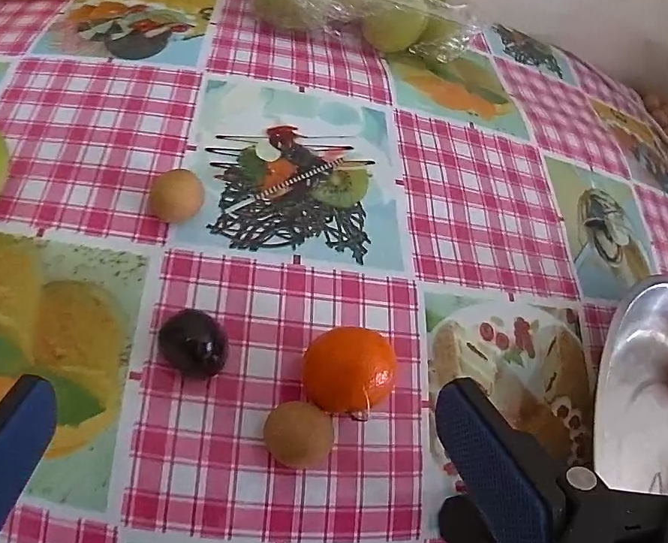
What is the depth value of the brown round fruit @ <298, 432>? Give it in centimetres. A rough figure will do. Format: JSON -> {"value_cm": 16}
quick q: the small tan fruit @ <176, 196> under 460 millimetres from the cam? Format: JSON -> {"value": true}
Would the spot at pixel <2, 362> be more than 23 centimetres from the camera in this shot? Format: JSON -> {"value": false}
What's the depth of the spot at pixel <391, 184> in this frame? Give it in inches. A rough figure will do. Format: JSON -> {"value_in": 10}
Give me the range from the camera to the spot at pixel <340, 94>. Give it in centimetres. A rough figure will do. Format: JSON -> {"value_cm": 27}
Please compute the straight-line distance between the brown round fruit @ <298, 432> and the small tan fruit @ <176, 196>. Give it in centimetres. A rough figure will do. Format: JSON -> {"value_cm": 11}
